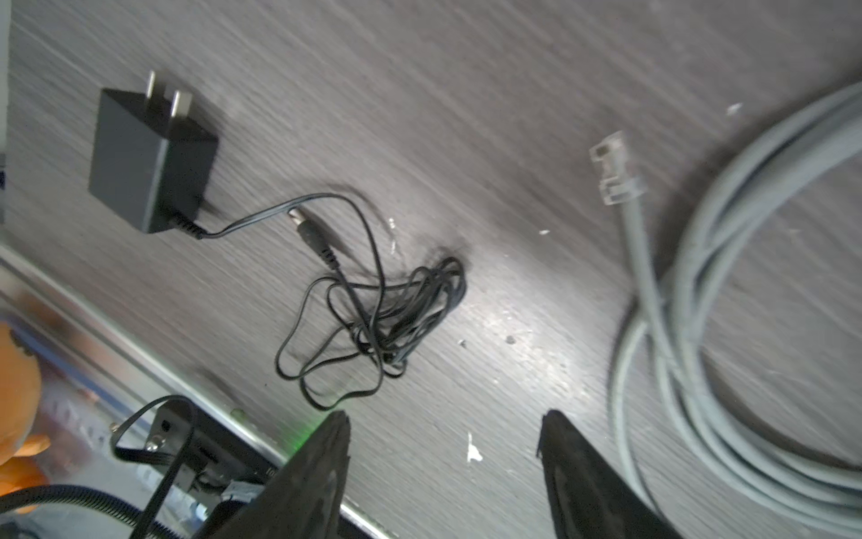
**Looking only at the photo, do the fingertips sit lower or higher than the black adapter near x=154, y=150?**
The fingertips are lower in the photo.

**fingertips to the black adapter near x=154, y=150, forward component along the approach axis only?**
Approx. 0.071 m.

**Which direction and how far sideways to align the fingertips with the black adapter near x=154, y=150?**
0.119 m to the left, roughly.

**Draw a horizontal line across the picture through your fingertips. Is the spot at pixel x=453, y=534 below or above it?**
In the picture, the spot at pixel x=453, y=534 is below the fingertips.

